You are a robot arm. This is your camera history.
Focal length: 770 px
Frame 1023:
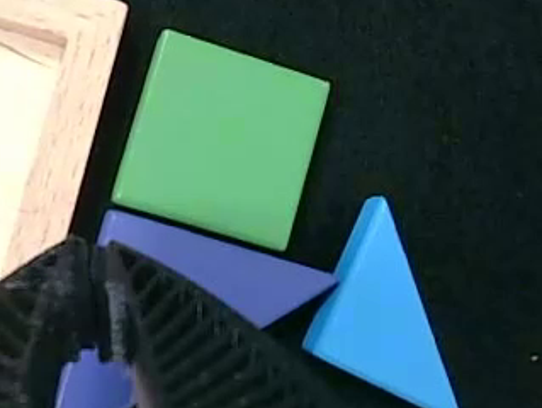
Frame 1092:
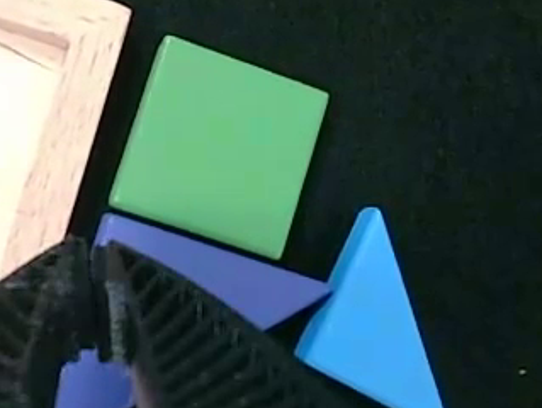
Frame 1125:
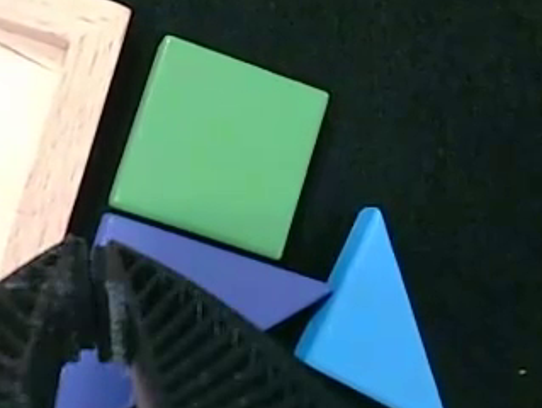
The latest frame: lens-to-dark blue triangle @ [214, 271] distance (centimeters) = 15.0
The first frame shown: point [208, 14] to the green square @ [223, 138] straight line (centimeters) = 2.8
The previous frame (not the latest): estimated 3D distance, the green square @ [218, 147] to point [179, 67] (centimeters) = 1.7
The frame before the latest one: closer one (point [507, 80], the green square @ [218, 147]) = green square @ [218, 147]
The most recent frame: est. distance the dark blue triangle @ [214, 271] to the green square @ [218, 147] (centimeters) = 2.4
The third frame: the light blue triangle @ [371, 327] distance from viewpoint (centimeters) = 16.0
